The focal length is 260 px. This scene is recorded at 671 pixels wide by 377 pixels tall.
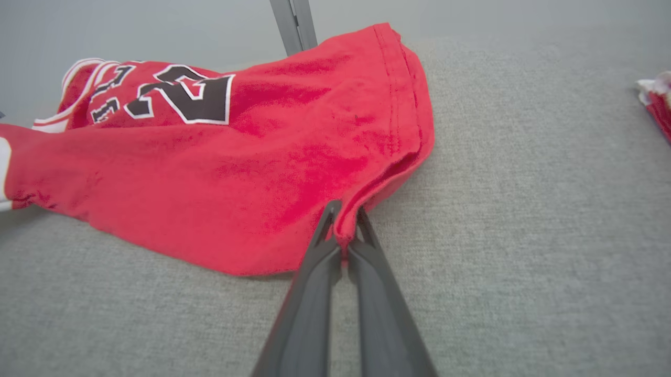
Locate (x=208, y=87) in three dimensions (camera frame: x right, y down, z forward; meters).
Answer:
(-0.094, -0.073, 0.191)

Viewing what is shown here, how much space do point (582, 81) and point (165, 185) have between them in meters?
0.305

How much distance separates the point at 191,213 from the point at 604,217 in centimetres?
21.7

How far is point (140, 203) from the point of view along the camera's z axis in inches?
6.47

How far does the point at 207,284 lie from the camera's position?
0.130m

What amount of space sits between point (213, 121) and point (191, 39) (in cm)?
53.9

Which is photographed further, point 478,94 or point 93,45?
point 93,45

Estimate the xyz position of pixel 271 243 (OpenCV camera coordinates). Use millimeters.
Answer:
(-32, 29, 132)

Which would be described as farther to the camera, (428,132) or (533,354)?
(428,132)

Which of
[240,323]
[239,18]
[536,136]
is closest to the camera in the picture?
[240,323]

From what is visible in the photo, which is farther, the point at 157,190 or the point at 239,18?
the point at 239,18

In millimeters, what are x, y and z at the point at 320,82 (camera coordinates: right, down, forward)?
(-11, -80, 202)

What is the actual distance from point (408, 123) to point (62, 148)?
25.4cm

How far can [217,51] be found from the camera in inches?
23.38

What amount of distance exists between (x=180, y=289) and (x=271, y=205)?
0.205 ft

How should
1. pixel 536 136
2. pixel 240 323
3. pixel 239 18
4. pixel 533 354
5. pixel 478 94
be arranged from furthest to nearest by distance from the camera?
pixel 239 18, pixel 478 94, pixel 536 136, pixel 240 323, pixel 533 354

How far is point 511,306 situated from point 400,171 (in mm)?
79

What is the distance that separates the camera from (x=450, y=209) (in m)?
0.134

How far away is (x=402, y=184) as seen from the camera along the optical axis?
146 millimetres

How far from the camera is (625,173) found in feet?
0.431

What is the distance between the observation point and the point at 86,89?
0.766 feet

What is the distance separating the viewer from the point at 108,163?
0.595 feet

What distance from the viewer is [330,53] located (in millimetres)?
221
